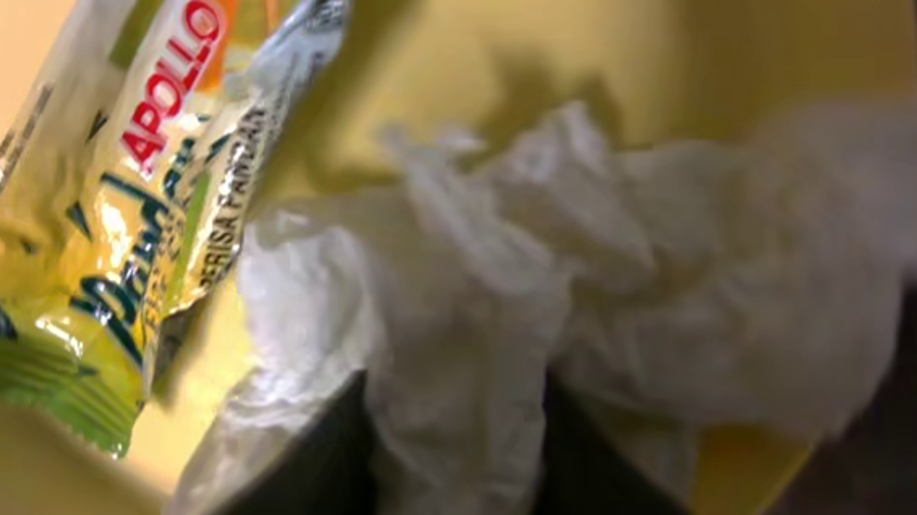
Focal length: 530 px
From the end effector fingertips to the round yellow plate at pixel x=699, y=29 it is 7.8 centimetres.
Going by the hand-eye camera, the hand must shift toward the green-and-orange snack wrapper at pixel x=98, y=242 up.
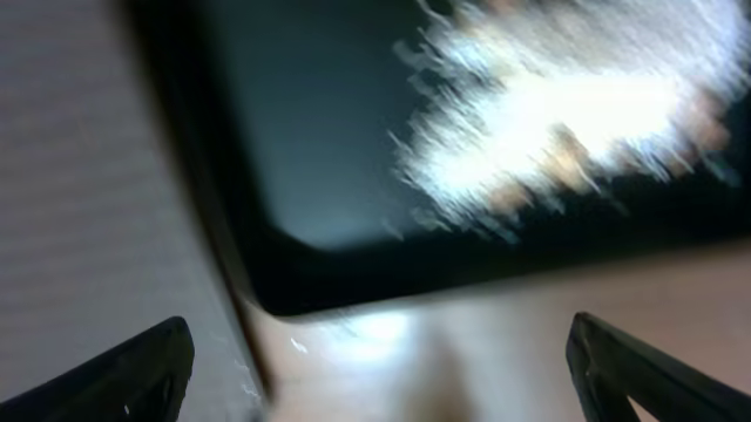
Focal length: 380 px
From the end effector fingertips to the black tray at pixel x=277, y=72 it is 15.8 centimetres.
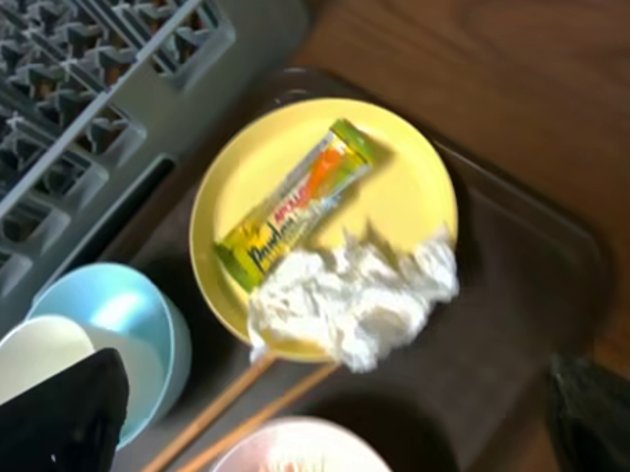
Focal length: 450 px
From the end effector fingertips to the light blue bowl at pixel x=104, y=295 it is 27.6 centimetres.
